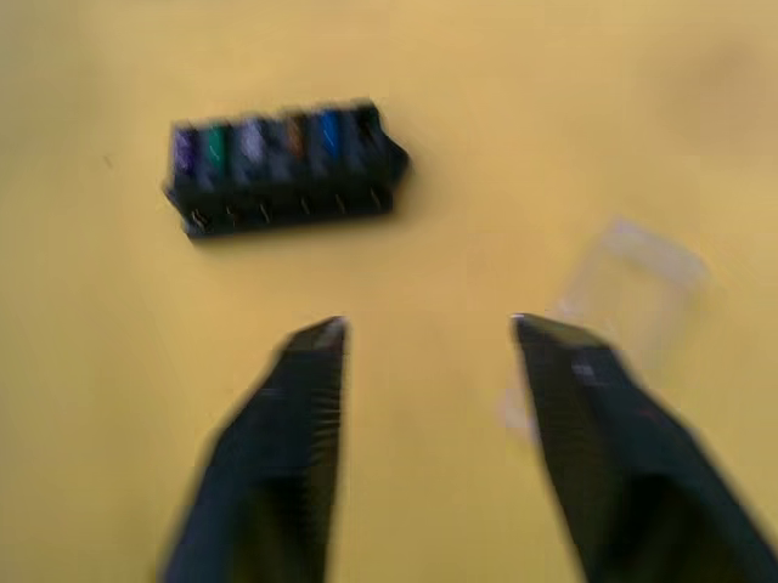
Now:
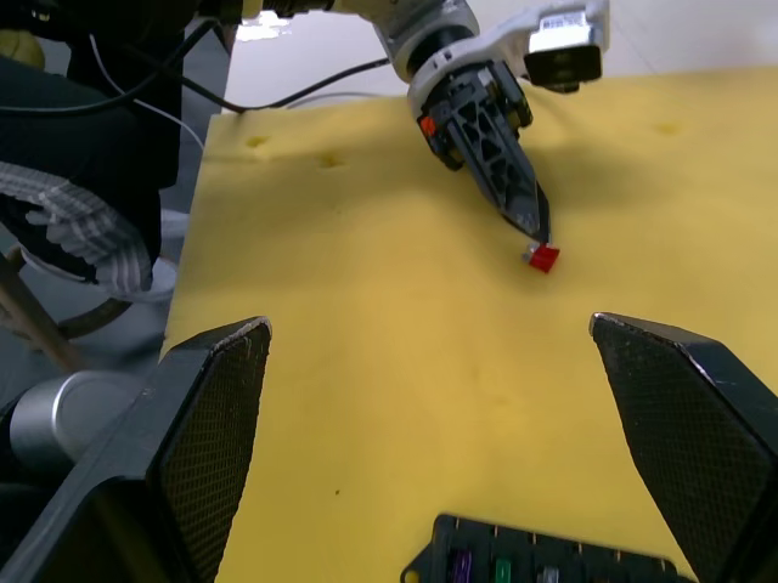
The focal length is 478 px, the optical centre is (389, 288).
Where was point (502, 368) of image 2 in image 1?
[263, 60]
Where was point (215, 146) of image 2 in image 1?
out of view
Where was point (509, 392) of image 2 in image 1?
[271, 75]
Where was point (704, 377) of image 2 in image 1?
on the gripper
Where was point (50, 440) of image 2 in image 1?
out of view
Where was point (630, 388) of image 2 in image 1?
on the gripper
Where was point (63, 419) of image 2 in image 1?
out of view
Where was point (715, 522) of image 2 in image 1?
on the gripper
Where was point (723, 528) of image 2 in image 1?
on the gripper
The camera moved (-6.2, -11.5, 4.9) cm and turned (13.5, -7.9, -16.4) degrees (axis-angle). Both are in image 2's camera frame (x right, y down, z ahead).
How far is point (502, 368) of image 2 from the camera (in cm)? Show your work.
Same point in image 1: (263, 60)
Lens distortion: small
With the camera's turn undone = (263, 60) rotated by (-13.5, 7.9, 16.4) degrees = (385, 174)
Shift in y = 174 − 368 = -194 px
Pixels from centre = 174 − 288 = -114 px
Depth = (focal length × move down − pixels from centre × move ahead) ÷ shift = (478 × (-11.5) − (-114) × 4.9) ÷ (-194) = (-5497 − (-558.6)) ÷ (-194) = -4938.4 ÷ (-194) = 25.5 cm
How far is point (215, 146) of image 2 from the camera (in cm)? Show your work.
Same point in image 1: out of view, so can't triangulate
Depth by eye ≈ 36.4 cm
